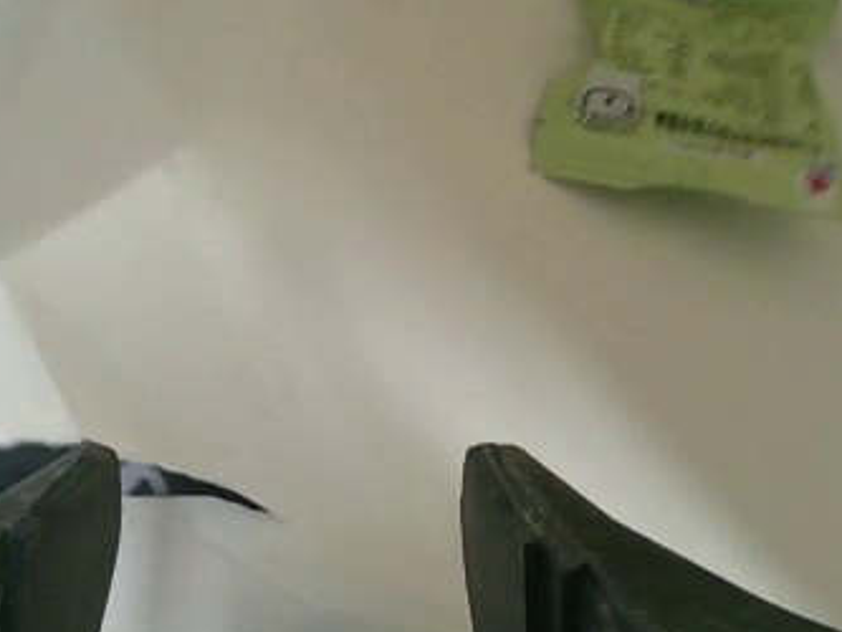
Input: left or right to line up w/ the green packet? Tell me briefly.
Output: Going by the photo, right.
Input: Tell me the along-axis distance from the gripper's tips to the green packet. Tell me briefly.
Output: Around 17.1 cm to go.
